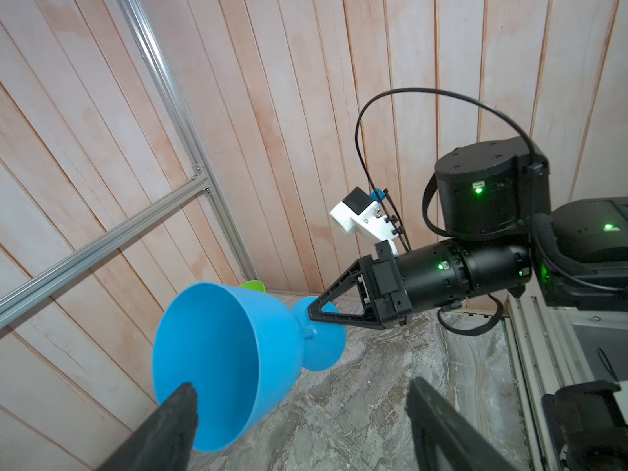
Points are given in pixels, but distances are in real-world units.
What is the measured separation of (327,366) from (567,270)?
21.7 centimetres

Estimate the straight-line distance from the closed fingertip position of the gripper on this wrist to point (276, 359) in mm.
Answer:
66

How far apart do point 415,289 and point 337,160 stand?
42.9cm

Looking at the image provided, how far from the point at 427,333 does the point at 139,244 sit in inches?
27.23

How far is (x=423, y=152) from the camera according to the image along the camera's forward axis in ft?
1.800

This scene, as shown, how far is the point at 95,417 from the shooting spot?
19.93 inches

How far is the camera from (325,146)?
2.004ft

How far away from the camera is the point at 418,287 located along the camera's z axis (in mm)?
246

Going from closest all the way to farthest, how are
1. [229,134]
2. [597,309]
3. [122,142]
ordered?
[597,309] → [122,142] → [229,134]

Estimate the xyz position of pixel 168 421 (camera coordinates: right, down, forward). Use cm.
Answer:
(-4.1, 4.9, 7.1)

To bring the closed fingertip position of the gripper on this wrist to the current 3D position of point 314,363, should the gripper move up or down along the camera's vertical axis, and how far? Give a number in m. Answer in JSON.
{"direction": "down", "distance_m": 0.074}

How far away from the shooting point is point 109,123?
551mm

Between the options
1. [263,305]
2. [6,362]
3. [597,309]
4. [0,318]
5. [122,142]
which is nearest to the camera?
[263,305]

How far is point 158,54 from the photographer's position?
611 millimetres

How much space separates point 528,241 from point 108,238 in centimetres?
65.0

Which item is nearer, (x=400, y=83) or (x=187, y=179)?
(x=400, y=83)

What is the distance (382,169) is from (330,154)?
12.2cm

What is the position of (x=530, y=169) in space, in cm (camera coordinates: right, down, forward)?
(15.0, -4.3, 19.3)

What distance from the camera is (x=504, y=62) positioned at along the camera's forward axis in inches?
17.41

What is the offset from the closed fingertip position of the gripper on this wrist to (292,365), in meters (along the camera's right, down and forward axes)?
(-0.009, 0.029, 0.083)

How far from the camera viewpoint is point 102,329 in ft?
1.732

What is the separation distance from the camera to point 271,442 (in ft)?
1.600

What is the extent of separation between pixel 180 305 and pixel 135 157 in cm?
56.8

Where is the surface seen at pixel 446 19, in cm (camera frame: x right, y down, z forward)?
(20.9, -32.1, 44.1)

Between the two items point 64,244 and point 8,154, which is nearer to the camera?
point 8,154

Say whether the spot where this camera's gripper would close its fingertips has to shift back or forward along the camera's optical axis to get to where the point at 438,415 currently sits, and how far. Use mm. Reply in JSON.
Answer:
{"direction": "back", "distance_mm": 19}

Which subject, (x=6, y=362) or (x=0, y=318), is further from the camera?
(x=6, y=362)
